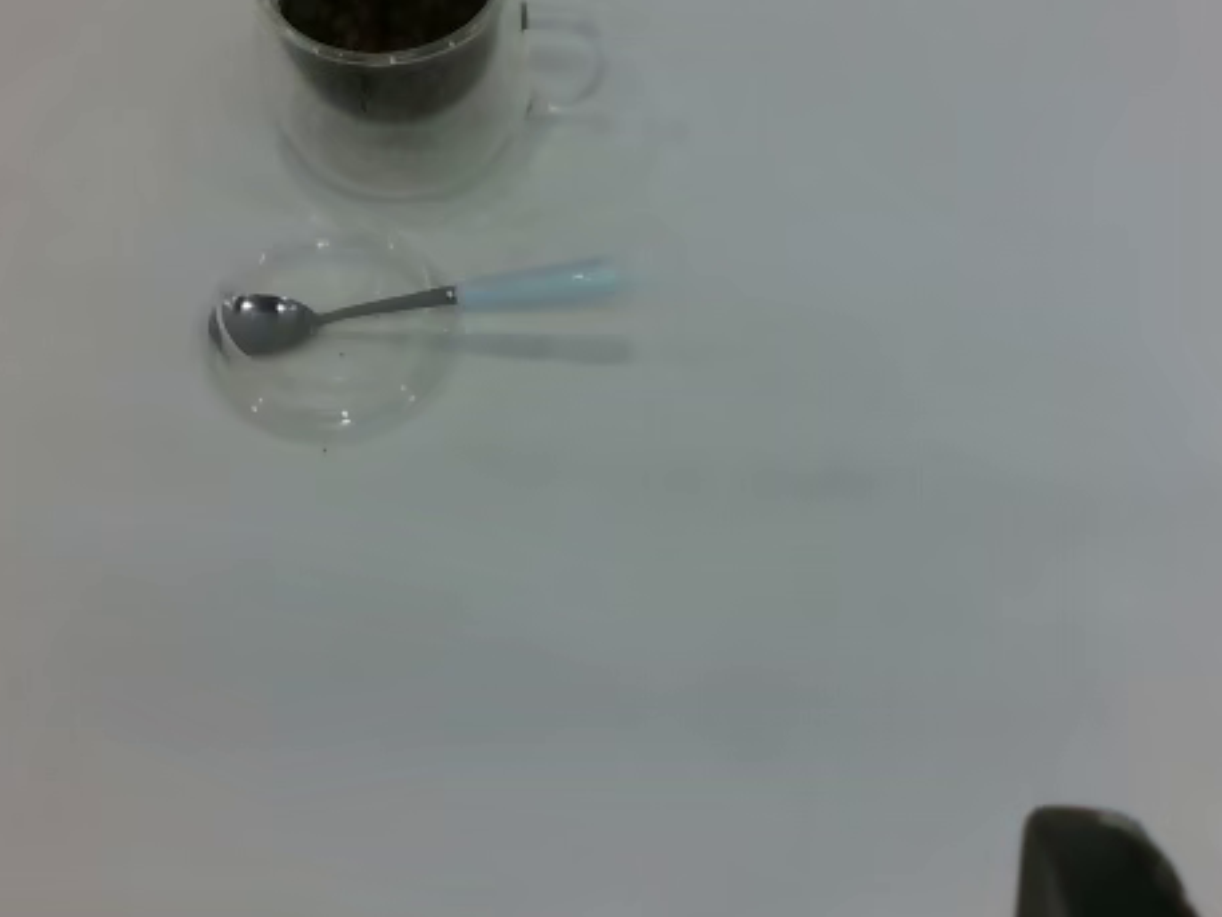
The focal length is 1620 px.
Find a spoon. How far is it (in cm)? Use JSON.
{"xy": [260, 322], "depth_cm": 58.0}
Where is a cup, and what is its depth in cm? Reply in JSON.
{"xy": [391, 126], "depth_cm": 60.3}
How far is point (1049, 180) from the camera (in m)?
0.624
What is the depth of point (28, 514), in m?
0.542
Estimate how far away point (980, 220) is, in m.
0.614
